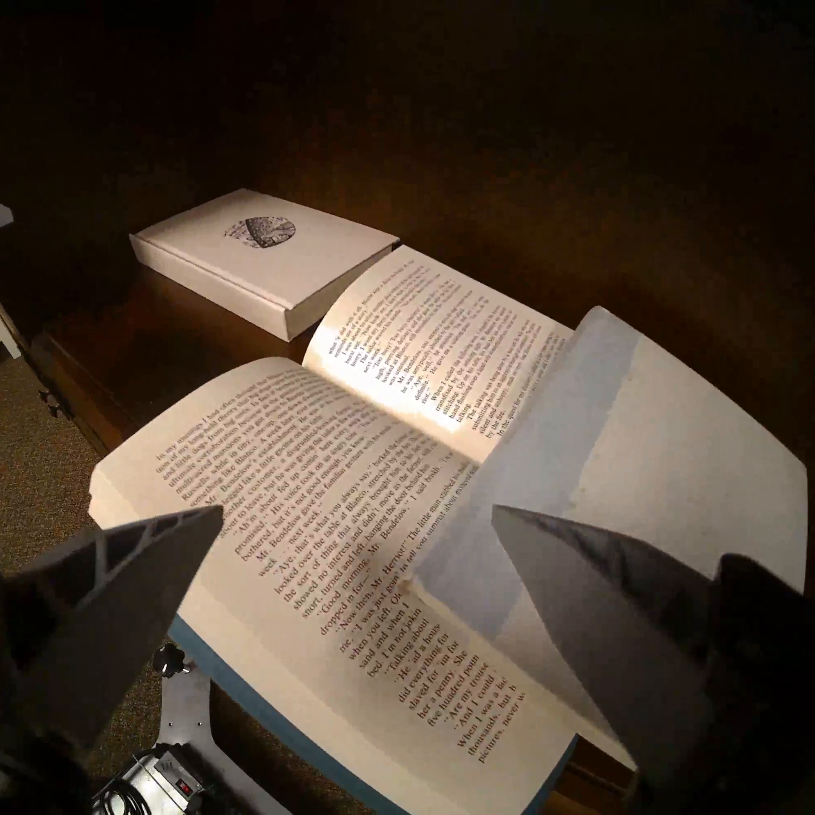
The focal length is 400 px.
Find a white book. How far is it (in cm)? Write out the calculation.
Location: (341, 462)
Edges: (284, 359), (565, 759)
Apparent size = √((565 − 284)² + (759 − 359)²) = 489 px
True size ≈ 24.1 cm
Distance from the camera = focal length × true size ÷ apparent size = 400 × 24.1 ÷ 489 = 19.7 cm
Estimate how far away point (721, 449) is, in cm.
20.0
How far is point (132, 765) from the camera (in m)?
0.59
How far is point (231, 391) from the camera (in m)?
0.21
